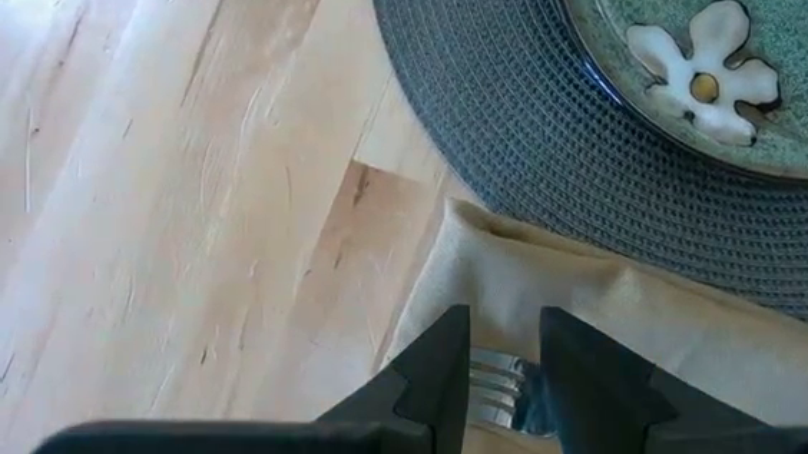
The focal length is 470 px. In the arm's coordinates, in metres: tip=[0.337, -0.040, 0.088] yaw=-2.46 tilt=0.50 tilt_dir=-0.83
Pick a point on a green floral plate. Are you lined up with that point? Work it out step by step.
Green floral plate: at (765, 72)
Spot straight below the gripper: (494, 325)
Gap right in the picture ≈ 0.125 m
Gap up in the picture ≈ 0.113 m
Picture right, in the arm's axes = (cos(yaw), sin(yaw)) = (cos(-2.46), sin(-2.46)) = (-0.777, -0.630)
Picture up, in the arm's axes = (-sin(yaw), cos(yaw)) = (0.630, -0.777)
Move = gap right · picture right + gap up · picture up = 0.125 · (-0.777, -0.630) + 0.113 · (0.630, -0.777) = (-0.026, -0.167) m
Target = tip + move = (0.337, -0.040) + (-0.026, -0.167) = (0.311, -0.207) m
Length of the move = √((-0.026)² + (-0.167)²) = 0.169 m
Lined up (within 0.02 m)? 0.169 ≥ 0.02, so no
